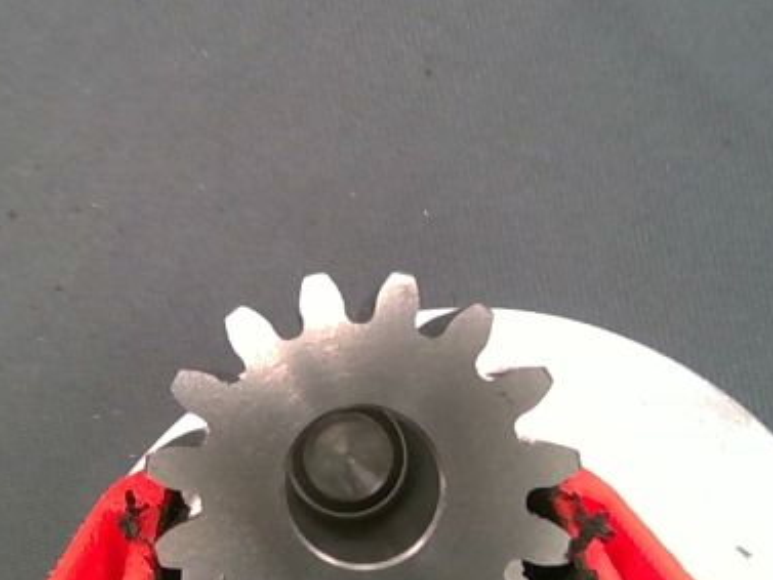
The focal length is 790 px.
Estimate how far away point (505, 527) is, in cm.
7.5
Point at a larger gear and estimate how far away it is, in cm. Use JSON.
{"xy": [361, 474], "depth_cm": 8.0}
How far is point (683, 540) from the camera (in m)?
0.12
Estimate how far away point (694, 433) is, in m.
0.13
